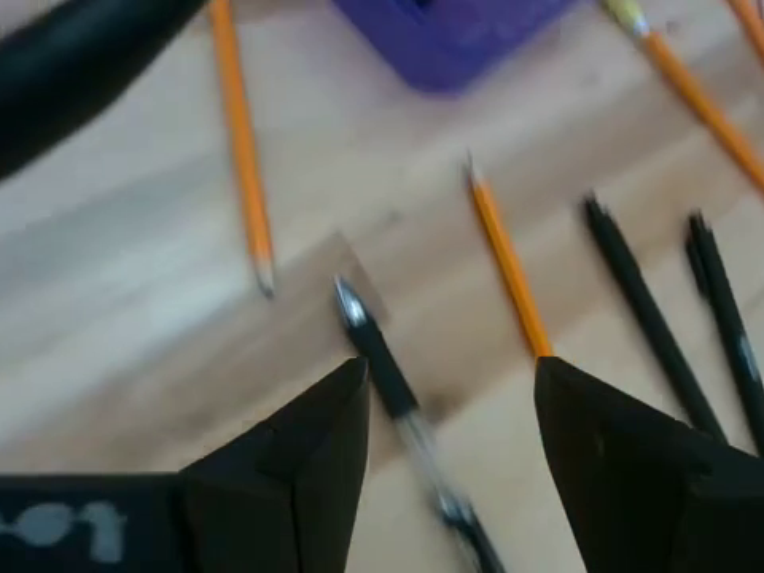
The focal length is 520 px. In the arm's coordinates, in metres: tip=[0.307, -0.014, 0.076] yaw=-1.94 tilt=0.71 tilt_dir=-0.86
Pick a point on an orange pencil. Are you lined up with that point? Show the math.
Orange pencil: pixel (508, 261)
Spot straight below the gripper: (353, 402)
Gap right in the image ~ 0.062 m
Gap up in the image ~ 0.057 m
Image right, in the arm's axes = (cos(yaw), sin(yaw)) = (cos(-1.94), sin(-1.94)) = (-0.361, -0.933)
Image up, in the arm's axes = (-sin(yaw), cos(yaw)) = (0.933, -0.361)
Move = gap right * image right + gap up * image up = 0.062 * (-0.361, -0.933) + 0.057 * (0.933, -0.361) = (0.031, -0.078) m
Target = tip + move = (0.307, -0.014) + (0.031, -0.078) = (0.338, -0.092) m
Distance to move = sqrt(0.031**2 + (-0.078)**2) = 0.084 m
Lined up (within 0.02 m)? 0.084 >= 0.02, so no
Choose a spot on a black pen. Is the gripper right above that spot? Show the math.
Black pen: pixel (702, 247)
Spot straight below the gripper: (353, 402)
Gap right in the image ~ 0.169 m
Gap up in the image ~ 0.076 m
Image right, in the arm's axes = (cos(yaw), sin(yaw)) = (cos(-1.94), sin(-1.94)) = (-0.361, -0.933)
Image up, in the arm's axes = (-sin(yaw), cos(yaw)) = (0.933, -0.361)
Move = gap right * image right + gap up * image up = 0.169 * (-0.361, -0.933) + 0.076 * (0.933, -0.361) = (0.010, -0.185) m
Target = tip + move = (0.307, -0.014) + (0.010, -0.185) = (0.317, -0.199) m
Distance to move = sqrt(0.010**2 + (-0.185)**2) = 0.185 m
Lined up (within 0.02 m)? 0.185 >= 0.02, so no
